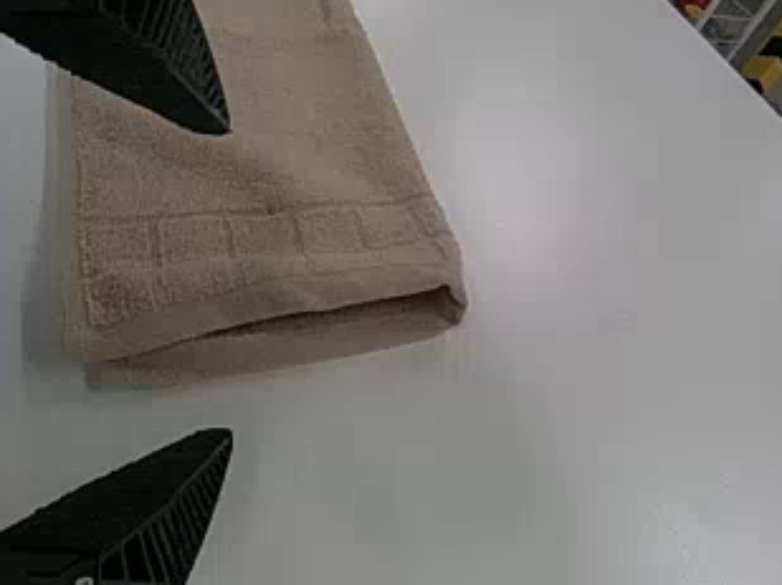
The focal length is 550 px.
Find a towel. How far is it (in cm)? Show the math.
Pixel: (264, 249)
Edge pixels: (69, 196), (412, 147)
Apparent size = sqrt((412 - 69)^2 + (196 - 147)^2) = 346 px
Real size ≈ 16.7 cm
Depth = focal length * real size / apparent size = 550 * 16.7 / 346 = 26.5 cm
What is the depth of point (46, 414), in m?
0.191
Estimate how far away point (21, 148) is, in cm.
25.2
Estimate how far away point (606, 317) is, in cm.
29.7
